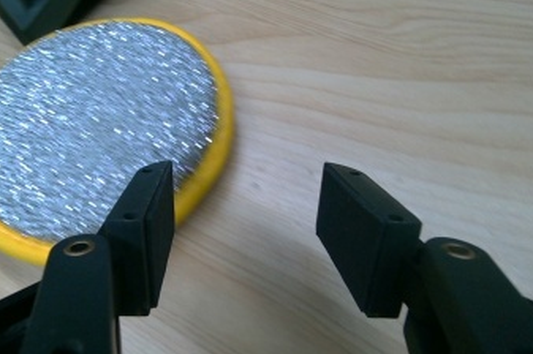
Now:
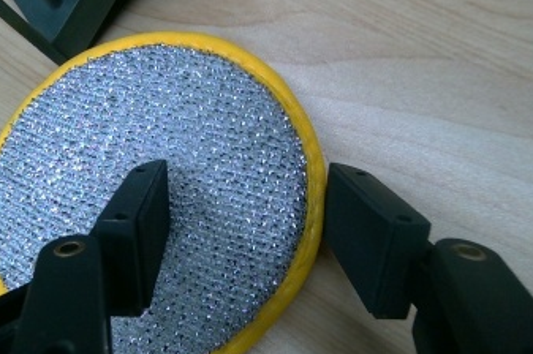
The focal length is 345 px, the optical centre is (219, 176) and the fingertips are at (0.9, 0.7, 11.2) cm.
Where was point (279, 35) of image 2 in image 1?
[198, 28]
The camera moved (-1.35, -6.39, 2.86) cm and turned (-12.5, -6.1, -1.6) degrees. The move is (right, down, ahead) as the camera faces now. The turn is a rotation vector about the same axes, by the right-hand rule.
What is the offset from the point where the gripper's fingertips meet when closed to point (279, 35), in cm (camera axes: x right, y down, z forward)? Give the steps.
Match in image 1: (198, 28)
Lens distortion: small
With the camera's turn undone = (198, 28) rotated by (12.5, 6.1, 1.6) degrees = (240, -72)
Parallax in y = -72 - 35 = -107 px
Pixels from centre = -72 - 176 = -248 px
Depth = (focal length * move down - pixels from centre * move ahead) / parallax = (345 * (-6.39) - (-248) * 2.86) / (-107) = (-2204.55 - (-709.28)) / (-107) = -1495.27 / (-107) = 14.0 cm
Right of the camera = (x - centre x) * depth / focal length = (279 - 219) * 14.0 / 345 = 2.4 cm
Down from the camera = (y - centre y) * depth / focal length = (35 - 176) * 14.0 / 345 = -5.7 cm
Offset = (right, down, depth) - fingertips = (2.4, -5.7, 14.0) - (0.9, 0.7, 11.2) = (1.5, -6.4, 2.8) cm
Would the fingertips close on that exact spot? no
